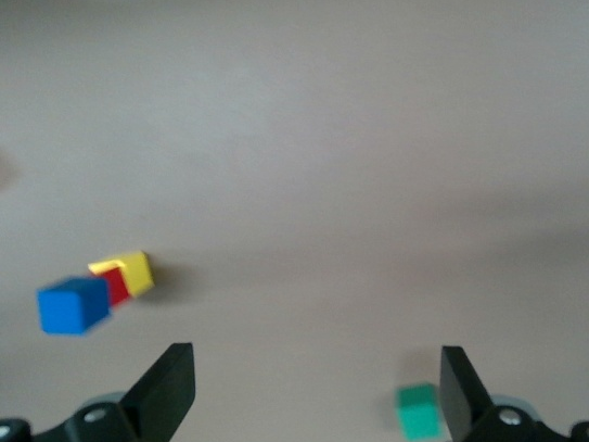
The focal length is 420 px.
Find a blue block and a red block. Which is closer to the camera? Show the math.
Blue block: at (73, 304), depth ≈ 44.5 cm
Red block: at (119, 293), depth ≈ 52.3 cm
Depths: 44.5 < 52.3
Closer to the camera: blue block
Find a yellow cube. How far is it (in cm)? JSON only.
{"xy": [133, 264], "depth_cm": 56.5}
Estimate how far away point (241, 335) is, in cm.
60.0
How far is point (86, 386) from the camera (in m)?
0.638
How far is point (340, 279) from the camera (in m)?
0.573
